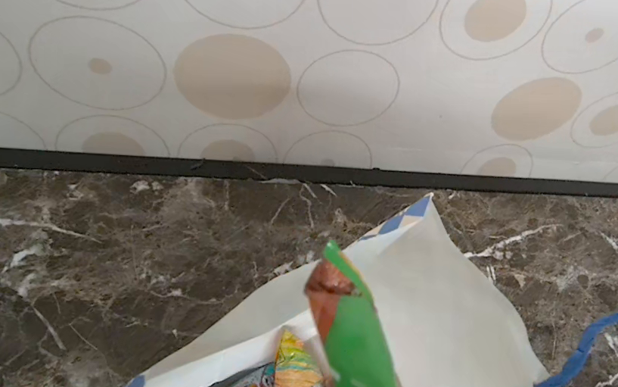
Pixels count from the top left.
The distance from the camera to the point at (x=40, y=179) is 52.0 cm.
Weighing the point at (x=426, y=72) against the point at (x=135, y=10) for camera distance, the nearer is the point at (x=135, y=10).
The vector from the point at (x=135, y=10) to the point at (x=576, y=220) has a length of 53.0 cm.
The distance between the lens and the point at (x=292, y=244) is 52.5 cm.
Measured from the camera, the point at (x=598, y=218) is 60.5 cm away.
Between the point at (x=177, y=45) and the point at (x=576, y=220), the more distant from the lens is the point at (x=576, y=220).
